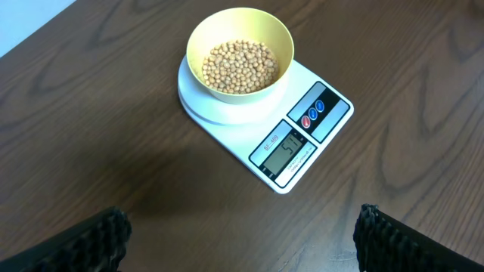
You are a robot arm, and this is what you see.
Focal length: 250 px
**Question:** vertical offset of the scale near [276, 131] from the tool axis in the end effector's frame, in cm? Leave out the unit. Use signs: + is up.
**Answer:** -5.5

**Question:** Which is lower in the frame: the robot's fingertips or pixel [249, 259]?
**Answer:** pixel [249, 259]

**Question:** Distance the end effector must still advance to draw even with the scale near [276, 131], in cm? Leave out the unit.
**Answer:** 20.1

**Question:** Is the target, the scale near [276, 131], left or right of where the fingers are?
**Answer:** right

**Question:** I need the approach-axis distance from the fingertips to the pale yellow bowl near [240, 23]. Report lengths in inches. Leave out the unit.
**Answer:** 10.3

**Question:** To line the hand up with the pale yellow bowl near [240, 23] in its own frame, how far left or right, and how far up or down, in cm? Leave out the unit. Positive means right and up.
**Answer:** (-0.4, 6.4)

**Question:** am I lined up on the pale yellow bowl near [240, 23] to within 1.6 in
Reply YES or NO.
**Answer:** NO

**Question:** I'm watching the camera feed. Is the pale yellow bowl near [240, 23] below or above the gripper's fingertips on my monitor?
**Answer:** above

